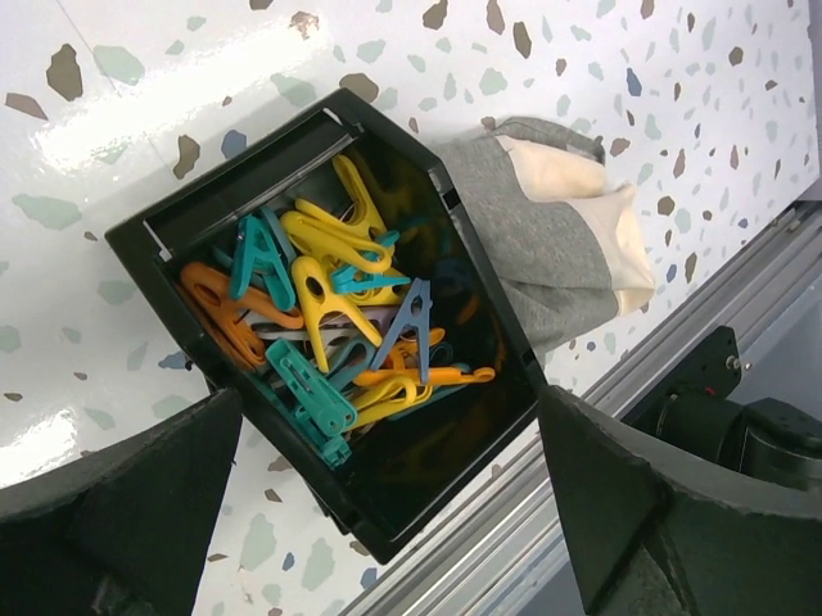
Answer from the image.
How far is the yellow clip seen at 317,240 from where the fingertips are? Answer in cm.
Approx. 11.4 cm

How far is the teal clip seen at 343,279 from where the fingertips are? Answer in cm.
Approx. 10.0 cm

